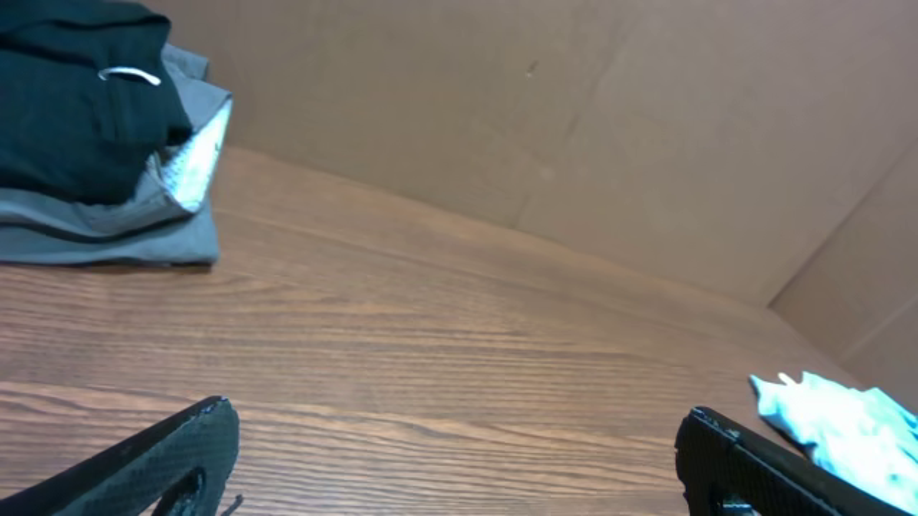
**Question:** What's the horizontal offset of the fabric at [88, 119] from the tool tip in this view?
**Answer:** 22.9 cm left, approximately.

**Question:** How far ahead, along the approach direction, is the fabric at [88, 119] from the gripper fingers?
**Answer:** About 22.1 cm.

